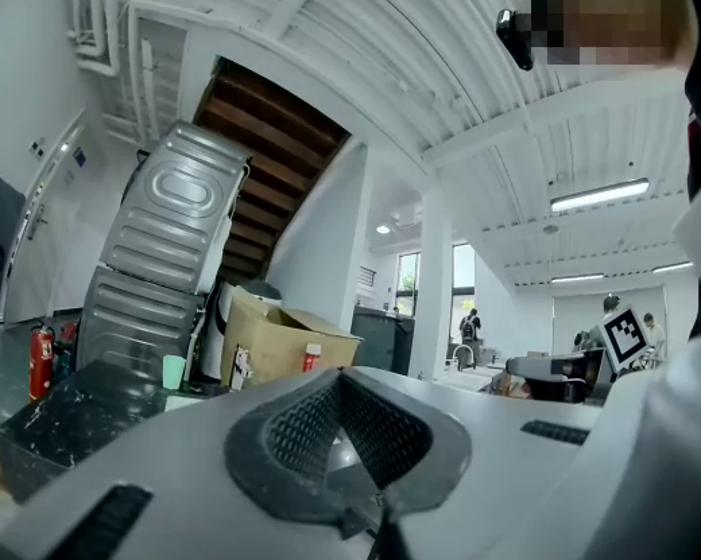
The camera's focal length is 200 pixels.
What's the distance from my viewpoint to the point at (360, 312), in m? About 1.533 metres.
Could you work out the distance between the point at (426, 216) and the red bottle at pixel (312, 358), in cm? I get 188.5 centimetres.
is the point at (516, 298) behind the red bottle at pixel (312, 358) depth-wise yes
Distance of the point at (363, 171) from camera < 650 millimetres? no
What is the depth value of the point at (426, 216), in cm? Depth: 205.6 centimetres.
